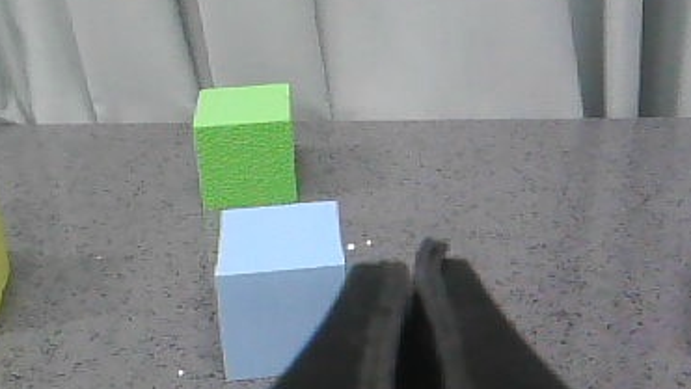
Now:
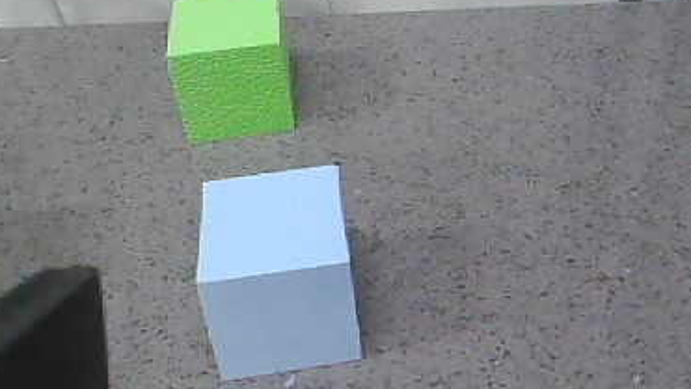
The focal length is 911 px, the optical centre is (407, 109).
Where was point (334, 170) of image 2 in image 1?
[334, 205]
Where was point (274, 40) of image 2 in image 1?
[285, 118]
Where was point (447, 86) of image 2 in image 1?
[433, 174]
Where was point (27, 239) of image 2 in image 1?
[57, 276]
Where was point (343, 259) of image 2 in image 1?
[340, 263]
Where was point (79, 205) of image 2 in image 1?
[104, 253]
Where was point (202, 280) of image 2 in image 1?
[221, 275]
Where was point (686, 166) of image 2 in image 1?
[638, 236]
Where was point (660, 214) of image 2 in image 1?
[614, 270]
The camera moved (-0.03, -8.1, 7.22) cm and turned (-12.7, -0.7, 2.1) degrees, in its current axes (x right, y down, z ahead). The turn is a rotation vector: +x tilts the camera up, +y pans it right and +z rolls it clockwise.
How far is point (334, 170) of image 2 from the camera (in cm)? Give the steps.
Same point in image 1: (334, 205)
Lens distortion: small
With the camera's turn undone = (334, 205) rotated by (12.7, 0.7, -2.1) degrees = (345, 5)
Shift in y = 5 - 170 = -165 px
Pixels from centre = 5 - 109 = -104 px
Depth = (focal length × move down - pixels from centre × move ahead) / shift = (911 × (-8.1) - (-104) × 7.22) / (-165) = (-7379.1 - (-750.88)) / (-165) = -6628.22 / (-165) = 40.2 cm
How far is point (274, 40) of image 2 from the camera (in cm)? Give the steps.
Same point in image 1: (285, 118)
Lens distortion: small
With the camera's turn undone = (285, 118) rotated by (12.7, 0.7, -2.1) degrees = (290, -82)
Shift in y = -82 - 40 = -122 px
Pixels from centre = -82 - 109 = -191 px
Depth = (focal length × move down - pixels from centre × move ahead) / shift = (911 × (-8.1) - (-191) × 7.22) / (-122) = (-7379.1 - (-1379.02)) / (-122) = -6000.08 / (-122) = 49.2 cm
